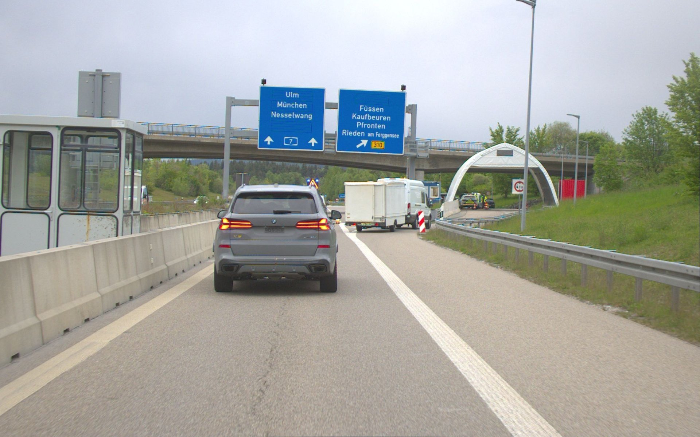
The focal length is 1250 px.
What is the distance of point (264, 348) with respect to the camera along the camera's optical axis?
12687 mm

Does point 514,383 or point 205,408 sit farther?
point 514,383

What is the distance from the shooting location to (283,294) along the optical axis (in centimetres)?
1987

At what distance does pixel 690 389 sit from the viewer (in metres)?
10.2

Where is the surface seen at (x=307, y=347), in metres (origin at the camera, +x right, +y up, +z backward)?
(-0.41, -1.36, -12.73)

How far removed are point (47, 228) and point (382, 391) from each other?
12.7 metres

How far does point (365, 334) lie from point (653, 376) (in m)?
4.00

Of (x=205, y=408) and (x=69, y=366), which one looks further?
(x=69, y=366)

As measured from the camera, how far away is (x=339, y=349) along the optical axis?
12.6m

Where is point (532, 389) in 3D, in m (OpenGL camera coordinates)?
(1.50, -1.41, -10.09)

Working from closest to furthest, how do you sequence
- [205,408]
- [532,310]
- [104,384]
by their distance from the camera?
[205,408]
[104,384]
[532,310]

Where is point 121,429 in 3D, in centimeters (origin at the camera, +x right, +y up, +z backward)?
(-148, -141, -819)

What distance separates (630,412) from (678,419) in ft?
1.16

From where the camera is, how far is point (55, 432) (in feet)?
26.7

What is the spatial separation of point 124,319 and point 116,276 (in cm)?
154

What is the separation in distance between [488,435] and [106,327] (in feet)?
24.4

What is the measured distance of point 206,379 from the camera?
10.6 meters

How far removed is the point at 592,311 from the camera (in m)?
17.3

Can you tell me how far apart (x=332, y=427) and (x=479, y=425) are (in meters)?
1.01

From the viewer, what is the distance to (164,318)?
15.6m

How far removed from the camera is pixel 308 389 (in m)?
9.95

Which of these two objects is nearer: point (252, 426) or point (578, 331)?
point (252, 426)

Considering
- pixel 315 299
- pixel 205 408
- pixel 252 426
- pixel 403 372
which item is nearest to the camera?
pixel 252 426
